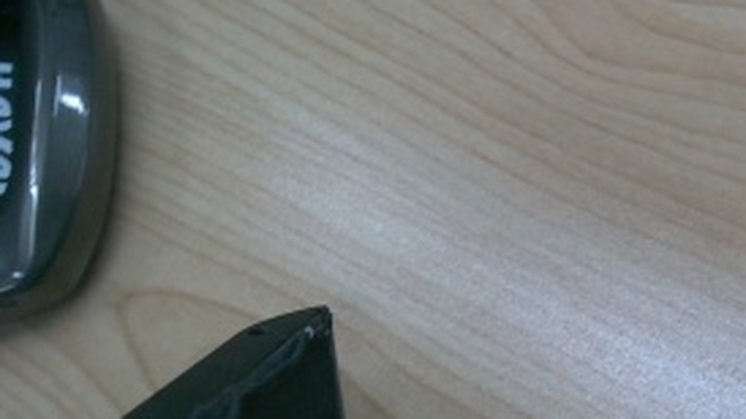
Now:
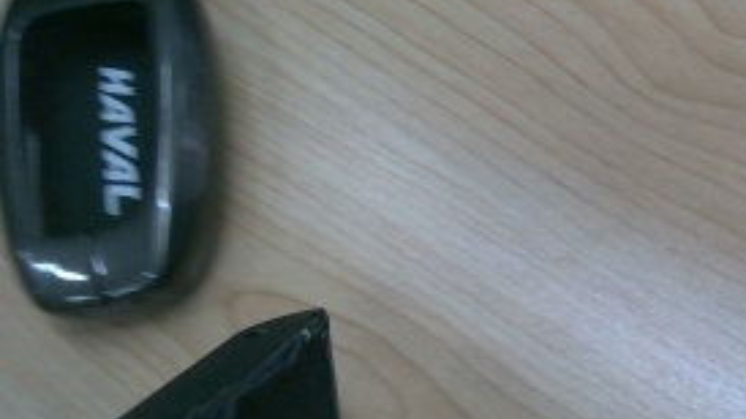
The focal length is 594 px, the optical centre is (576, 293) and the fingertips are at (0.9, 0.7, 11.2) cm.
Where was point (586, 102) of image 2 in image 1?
[513, 74]
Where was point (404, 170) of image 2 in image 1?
[317, 155]
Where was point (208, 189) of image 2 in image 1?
[95, 183]
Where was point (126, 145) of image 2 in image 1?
[3, 140]
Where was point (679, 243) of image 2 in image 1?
[615, 213]
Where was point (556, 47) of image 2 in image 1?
[480, 21]
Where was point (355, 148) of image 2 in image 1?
[264, 135]
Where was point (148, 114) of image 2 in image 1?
[24, 105]
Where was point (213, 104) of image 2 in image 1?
[105, 95]
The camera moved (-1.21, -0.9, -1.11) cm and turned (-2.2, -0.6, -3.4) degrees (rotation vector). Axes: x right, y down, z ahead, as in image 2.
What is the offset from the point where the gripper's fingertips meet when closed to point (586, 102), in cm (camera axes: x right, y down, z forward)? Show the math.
Same point in image 1: (513, 74)
Lens distortion: small
Without the rotation = (513, 74) rotated by (2.2, 0.6, 3.4) degrees = (532, 45)
Shift in y = 45 - 102 = -57 px
Pixels from centre = 45 - 293 = -248 px
Depth = (focal length * move down - pixels from centre * move ahead) / shift = (594 * (-0.9) - (-248) * (-1.11)) / (-57) = (-534.6 - 275.28) / (-57) = -809.88 / (-57) = 14.2 cm
Right of the camera = (x - centre x) * depth / focal length = (586 - 576) * 14.2 / 594 = 0.2 cm
Down from the camera = (y - centre y) * depth / focal length = (102 - 293) * 14.2 / 594 = -4.6 cm
Offset = (right, down, depth) - fingertips = (0.2, -4.6, 14.2) - (0.9, 0.7, 11.2) = (-0.7, -5.3, 3.0) cm
Would closing now pinch that exact spot? no
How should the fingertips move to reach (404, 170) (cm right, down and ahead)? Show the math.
Same point in image 1: (317, 155)
Lens distortion: small
Without the rotation = (317, 155) rotated by (2.2, 0.6, 3.4) degrees = (331, 116)
Shift in x = 331 - 404 = -73 px
Pixels from centre = 331 - 576 = -245 px
Depth = (focal length * move right - pixels from centre * move ahead) / shift = (594 * (-1.21) - (-245) * (-1.11)) / (-73) = (-718.74 - 271.95) / (-73) = -990.69 / (-73) = 13.6 cm
Right of the camera = (x - centre x) * depth / focal length = (404 - 576) * 13.6 / 594 = -3.9 cm
Down from the camera = (y - centre y) * depth / focal length = (170 - 293) * 13.6 / 594 = -2.8 cm
Offset = (right, down, depth) - fingertips = (-3.9, -2.8, 13.6) - (0.9, 0.7, 11.2) = (-4.8, -3.5, 2.4) cm
Would closing now pinch that exact spot? no
